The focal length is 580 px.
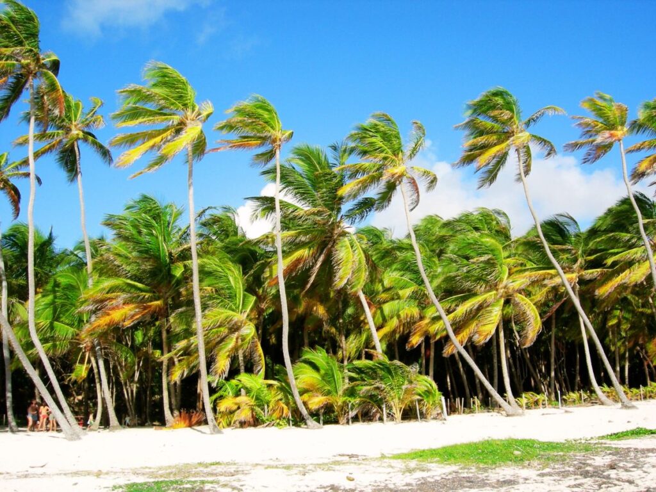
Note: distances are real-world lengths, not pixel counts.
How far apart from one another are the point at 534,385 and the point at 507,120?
53.1 ft

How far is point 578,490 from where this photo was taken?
7.89m

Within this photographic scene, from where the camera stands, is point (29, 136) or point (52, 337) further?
point (52, 337)

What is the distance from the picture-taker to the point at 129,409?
24.5 meters

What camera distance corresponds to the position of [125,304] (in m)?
18.9

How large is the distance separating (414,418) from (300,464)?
26.9 feet

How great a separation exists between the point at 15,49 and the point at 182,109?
16.1ft

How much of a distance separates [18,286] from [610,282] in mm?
24115

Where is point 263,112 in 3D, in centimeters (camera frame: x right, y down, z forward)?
(-212, -439, 1895)

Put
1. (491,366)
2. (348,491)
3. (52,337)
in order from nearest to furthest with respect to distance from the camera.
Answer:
(348,491) → (52,337) → (491,366)

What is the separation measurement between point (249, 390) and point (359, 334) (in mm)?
6178

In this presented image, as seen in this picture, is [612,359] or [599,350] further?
[612,359]

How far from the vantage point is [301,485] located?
8875 millimetres

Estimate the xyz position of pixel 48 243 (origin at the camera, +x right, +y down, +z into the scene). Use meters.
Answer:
(-12.07, -0.10, 24.89)

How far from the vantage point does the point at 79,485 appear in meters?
8.95

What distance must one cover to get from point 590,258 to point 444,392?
1179 centimetres

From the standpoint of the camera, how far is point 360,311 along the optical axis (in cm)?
2333

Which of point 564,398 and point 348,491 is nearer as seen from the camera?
point 348,491

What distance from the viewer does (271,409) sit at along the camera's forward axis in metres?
18.2

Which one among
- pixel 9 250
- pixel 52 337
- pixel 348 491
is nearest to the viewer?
pixel 348 491

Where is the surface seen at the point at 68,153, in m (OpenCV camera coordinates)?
(-9.24, -3.29, 20.52)

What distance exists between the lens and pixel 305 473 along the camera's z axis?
9922mm

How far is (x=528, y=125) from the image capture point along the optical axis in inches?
806
